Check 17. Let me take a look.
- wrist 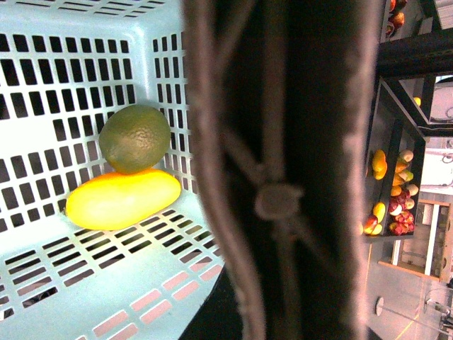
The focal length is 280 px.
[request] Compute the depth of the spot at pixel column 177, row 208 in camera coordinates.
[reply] 13.1 inches
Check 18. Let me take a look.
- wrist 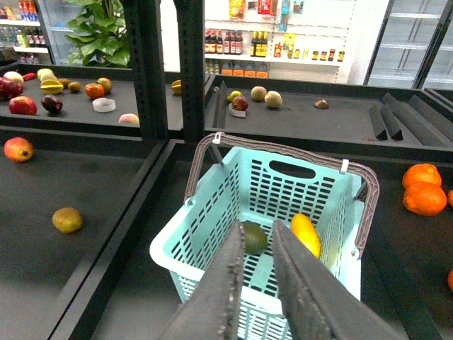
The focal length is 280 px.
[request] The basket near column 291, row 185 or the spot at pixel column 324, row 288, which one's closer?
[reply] the spot at pixel column 324, row 288
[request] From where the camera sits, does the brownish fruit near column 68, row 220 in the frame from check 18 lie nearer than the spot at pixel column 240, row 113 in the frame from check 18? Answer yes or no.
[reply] yes
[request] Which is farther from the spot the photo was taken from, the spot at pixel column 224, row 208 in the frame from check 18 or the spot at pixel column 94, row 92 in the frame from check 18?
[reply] the spot at pixel column 94, row 92 in the frame from check 18
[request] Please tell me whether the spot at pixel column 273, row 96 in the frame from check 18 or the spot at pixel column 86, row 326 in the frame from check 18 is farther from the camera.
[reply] the spot at pixel column 273, row 96 in the frame from check 18
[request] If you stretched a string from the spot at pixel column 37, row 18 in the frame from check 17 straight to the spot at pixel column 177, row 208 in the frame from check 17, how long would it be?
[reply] 8.8 inches
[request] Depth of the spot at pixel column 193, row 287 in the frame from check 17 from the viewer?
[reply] 9.4 inches
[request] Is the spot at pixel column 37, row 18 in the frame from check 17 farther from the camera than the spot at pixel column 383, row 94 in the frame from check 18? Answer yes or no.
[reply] no
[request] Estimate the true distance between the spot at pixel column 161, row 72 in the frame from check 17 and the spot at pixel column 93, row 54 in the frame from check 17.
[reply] 2.7 inches
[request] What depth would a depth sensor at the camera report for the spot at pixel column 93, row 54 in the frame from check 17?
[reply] 10.9 inches
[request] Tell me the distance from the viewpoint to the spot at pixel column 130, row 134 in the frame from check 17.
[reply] 10.7 inches
